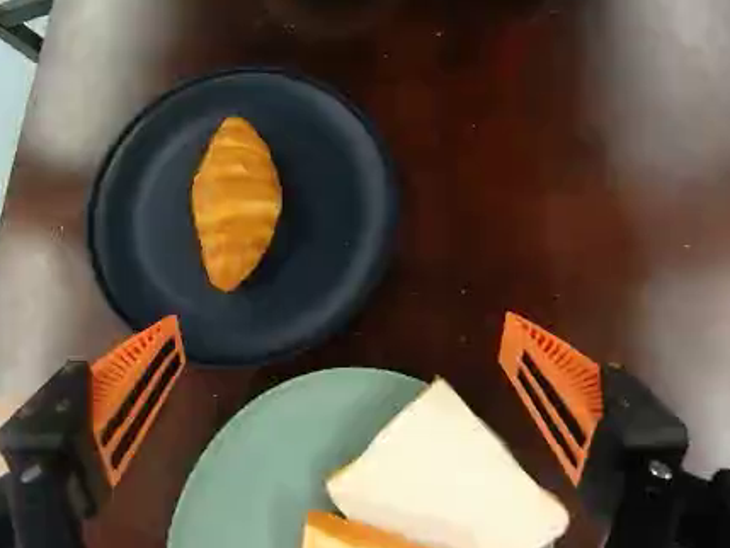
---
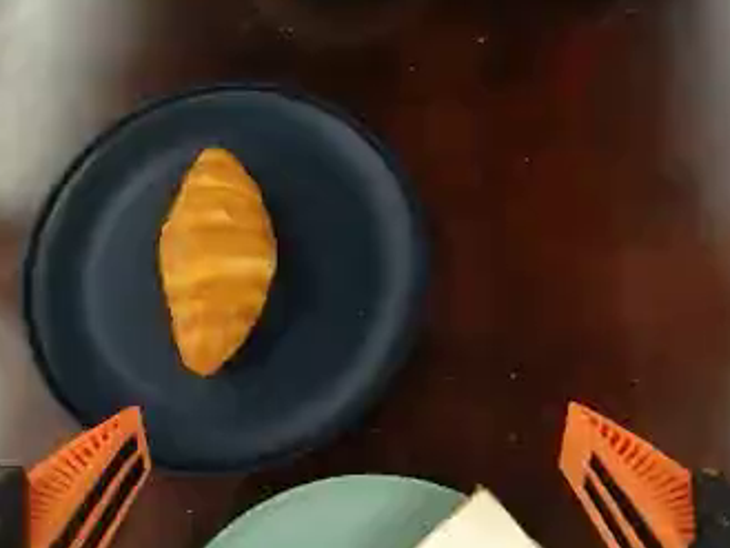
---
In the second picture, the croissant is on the left.
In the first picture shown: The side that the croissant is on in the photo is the left.
